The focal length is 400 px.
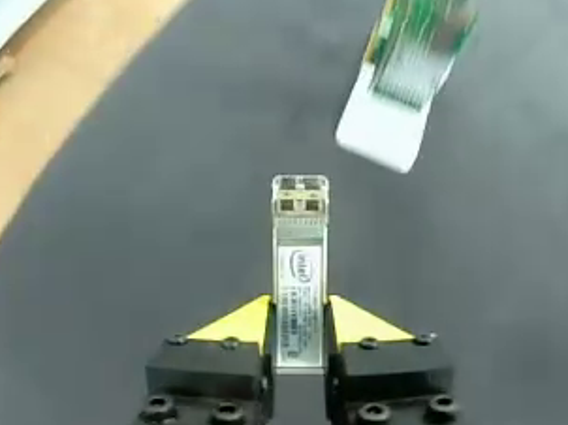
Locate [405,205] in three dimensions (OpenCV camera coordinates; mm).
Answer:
(110, -4, 348)

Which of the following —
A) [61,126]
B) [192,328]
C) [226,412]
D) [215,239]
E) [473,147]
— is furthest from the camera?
[61,126]

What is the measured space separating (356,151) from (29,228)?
31.2cm

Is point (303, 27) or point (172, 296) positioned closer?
point (172, 296)

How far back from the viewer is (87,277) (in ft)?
0.974

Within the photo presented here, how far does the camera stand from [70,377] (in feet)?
0.873

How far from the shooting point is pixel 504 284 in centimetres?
32.9

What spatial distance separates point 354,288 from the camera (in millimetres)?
318

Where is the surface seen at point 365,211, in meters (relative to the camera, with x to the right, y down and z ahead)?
(0.071, 0.000, 0.342)

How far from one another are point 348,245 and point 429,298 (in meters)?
0.085

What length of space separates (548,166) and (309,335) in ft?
1.332

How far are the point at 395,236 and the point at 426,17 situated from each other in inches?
7.22

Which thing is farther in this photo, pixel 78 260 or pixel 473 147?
pixel 473 147

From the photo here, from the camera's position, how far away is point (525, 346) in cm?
30.8

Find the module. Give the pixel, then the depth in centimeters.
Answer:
[298, 266], 11.0 centimeters

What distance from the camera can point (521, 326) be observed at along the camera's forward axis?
315 mm

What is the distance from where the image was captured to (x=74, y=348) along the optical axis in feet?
0.902

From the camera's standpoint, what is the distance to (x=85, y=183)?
324 millimetres
